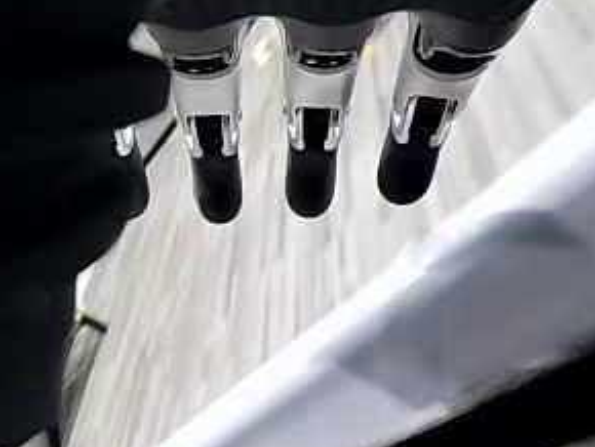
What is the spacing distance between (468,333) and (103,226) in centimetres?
15.5

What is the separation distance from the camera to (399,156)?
165mm

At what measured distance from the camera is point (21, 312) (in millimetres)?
64

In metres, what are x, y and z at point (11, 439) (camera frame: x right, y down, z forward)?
(-0.033, 0.025, 0.071)

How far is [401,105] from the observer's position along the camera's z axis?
157 millimetres

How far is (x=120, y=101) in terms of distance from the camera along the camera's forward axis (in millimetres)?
64

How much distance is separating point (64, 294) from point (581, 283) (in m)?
0.157

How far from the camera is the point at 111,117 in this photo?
64mm

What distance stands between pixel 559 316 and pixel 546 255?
19mm

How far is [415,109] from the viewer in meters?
0.154

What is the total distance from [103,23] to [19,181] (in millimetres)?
16

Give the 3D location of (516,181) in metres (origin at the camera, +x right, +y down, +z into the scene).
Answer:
(0.063, -0.012, 0.192)

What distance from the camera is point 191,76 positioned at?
0.477 ft

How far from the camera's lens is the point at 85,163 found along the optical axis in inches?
2.56

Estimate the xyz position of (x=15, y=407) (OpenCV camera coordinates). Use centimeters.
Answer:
(-3.1, 2.0, 6.9)

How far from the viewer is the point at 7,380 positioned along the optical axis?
0.067 metres

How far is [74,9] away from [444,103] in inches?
4.19
